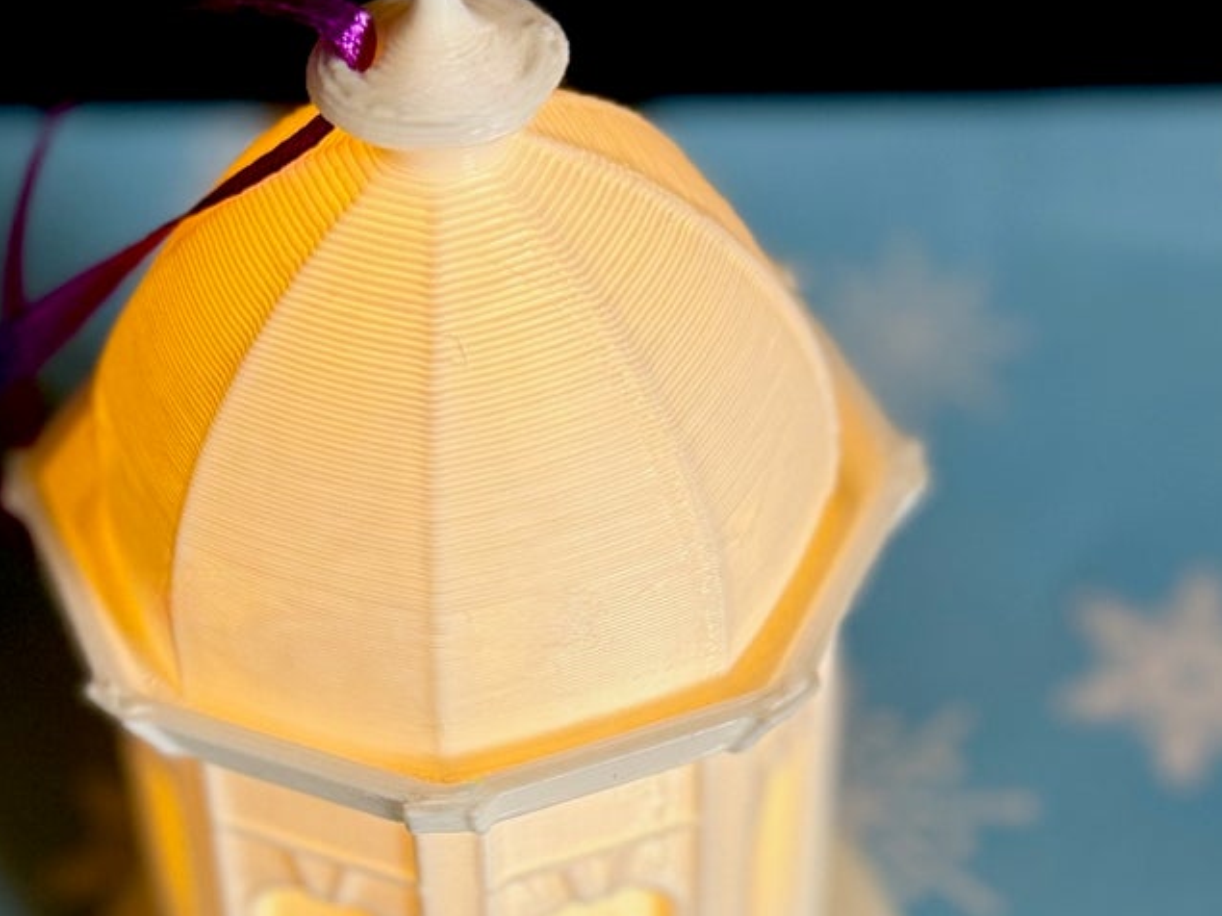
What's the minimum gripper opening that fits around the domed roof at <457, 443>, in m? Roughly is fine. Answer in a sentence.
Answer: Side to side, the width of the domed roof at <457, 443> is about 0.05 m.
Between the domed roof at <457, 443> and the 3d printed cupola at <478, 718>, what's the distance, in m? Roughly is fine. Answer in a sentence.
Answer: Taking depth into account, the domed roof at <457, 443> and the 3d printed cupola at <478, 718> are 0.02 m apart.
